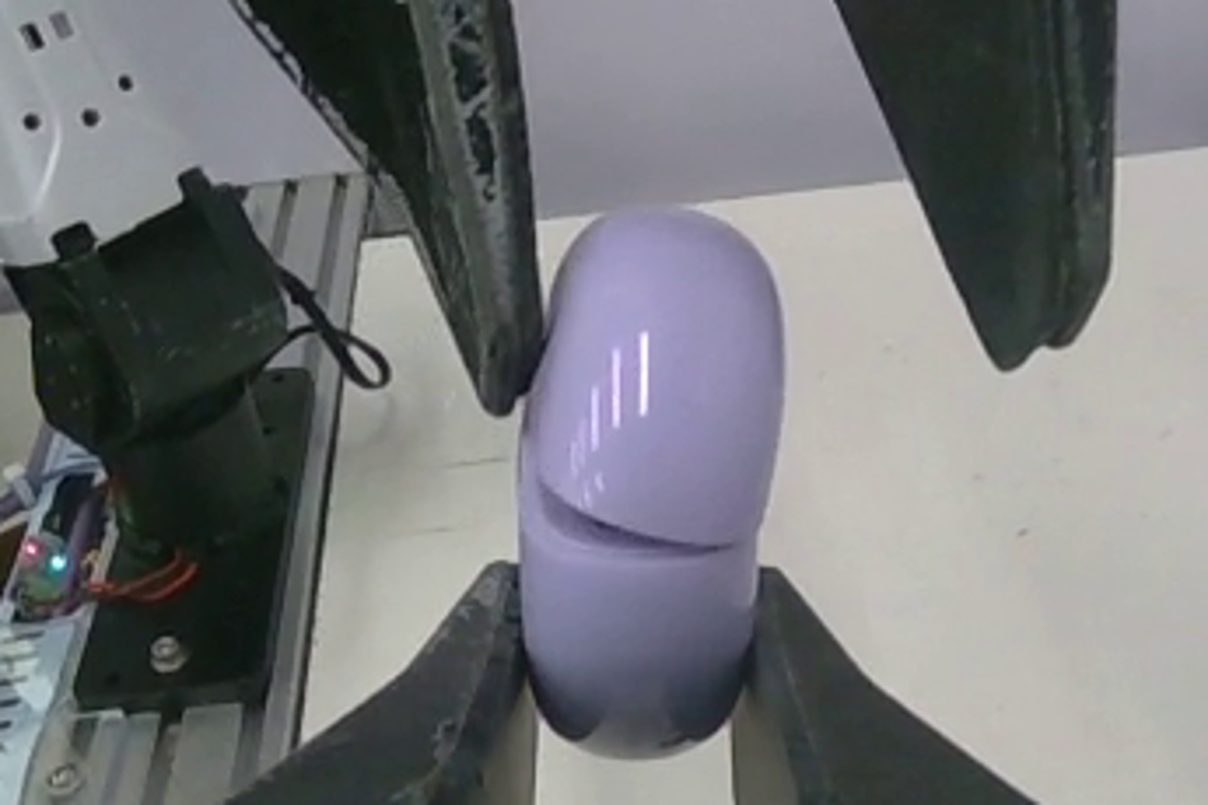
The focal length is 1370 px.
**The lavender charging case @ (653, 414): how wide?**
2.1 centimetres

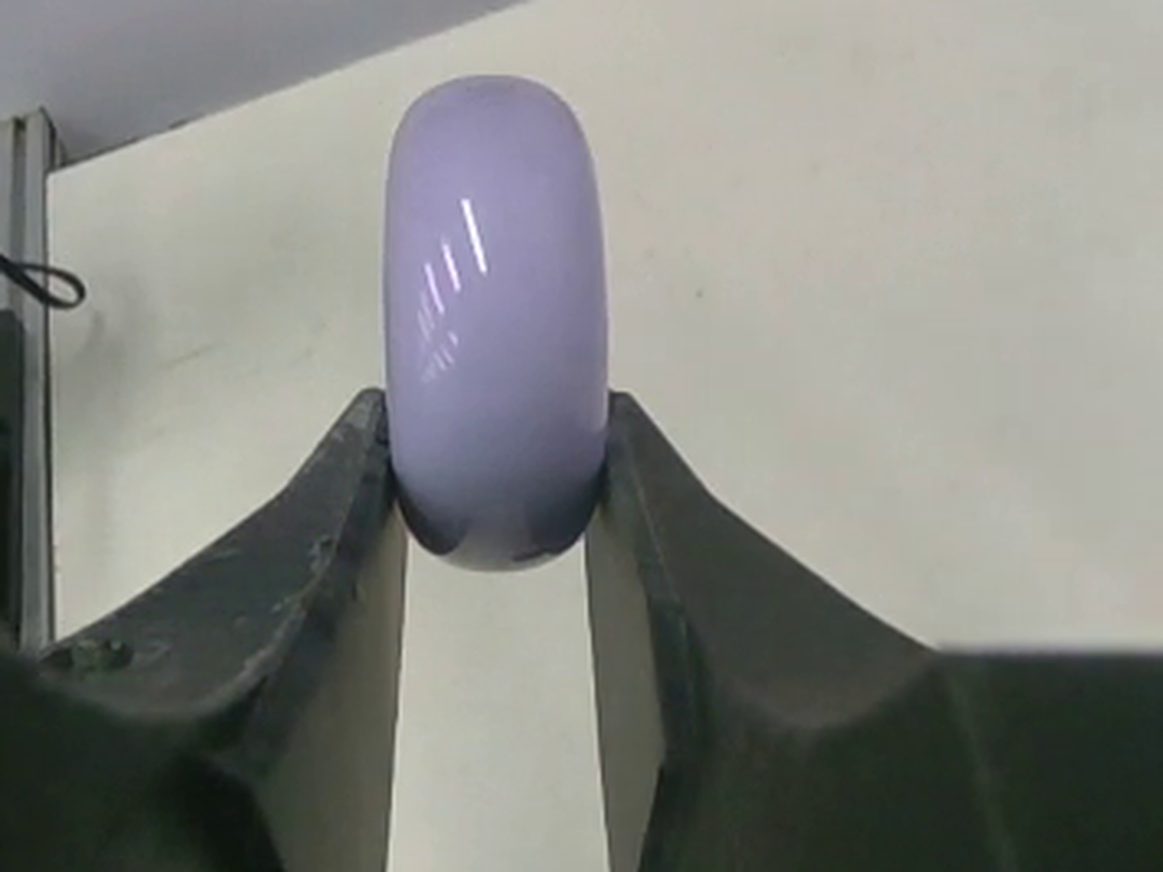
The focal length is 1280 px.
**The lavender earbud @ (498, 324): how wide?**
2.0 centimetres

